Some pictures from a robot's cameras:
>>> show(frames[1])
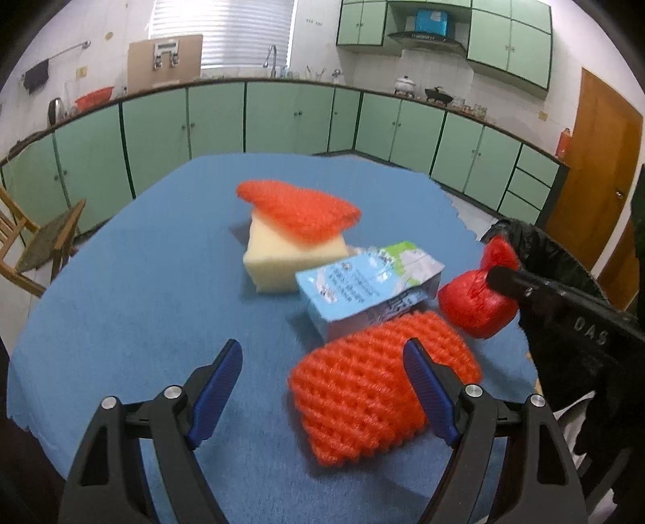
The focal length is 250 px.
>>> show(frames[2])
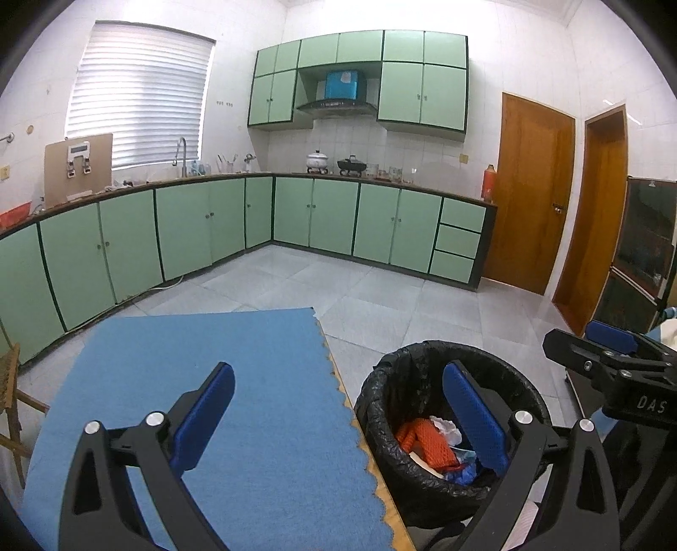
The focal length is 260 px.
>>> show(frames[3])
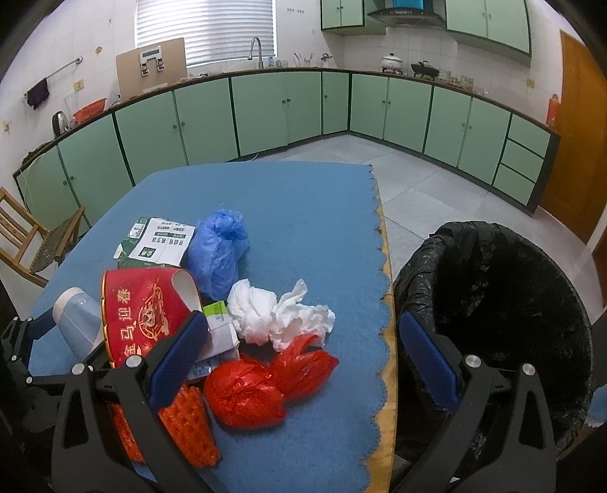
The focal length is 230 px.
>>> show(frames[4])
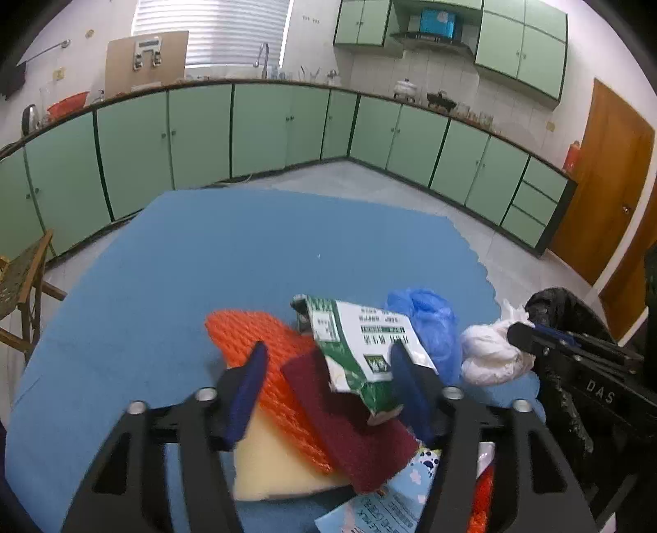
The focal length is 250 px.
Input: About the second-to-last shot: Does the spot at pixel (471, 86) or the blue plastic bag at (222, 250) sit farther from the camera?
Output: the spot at pixel (471, 86)
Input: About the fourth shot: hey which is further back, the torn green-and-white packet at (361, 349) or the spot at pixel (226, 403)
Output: the torn green-and-white packet at (361, 349)
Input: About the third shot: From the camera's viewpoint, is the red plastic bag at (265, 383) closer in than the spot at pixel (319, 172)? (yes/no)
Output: yes
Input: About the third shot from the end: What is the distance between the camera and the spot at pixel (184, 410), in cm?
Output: 7.0 cm
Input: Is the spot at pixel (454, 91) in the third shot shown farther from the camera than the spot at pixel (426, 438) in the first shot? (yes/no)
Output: yes
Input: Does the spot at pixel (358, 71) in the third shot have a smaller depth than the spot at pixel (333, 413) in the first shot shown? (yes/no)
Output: no
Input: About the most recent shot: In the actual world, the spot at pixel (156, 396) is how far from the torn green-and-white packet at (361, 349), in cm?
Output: 16.0 cm
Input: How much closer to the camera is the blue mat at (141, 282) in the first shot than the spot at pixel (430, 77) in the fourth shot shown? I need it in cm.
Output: 160.7 cm
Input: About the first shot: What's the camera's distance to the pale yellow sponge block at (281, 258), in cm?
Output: 18.4 cm
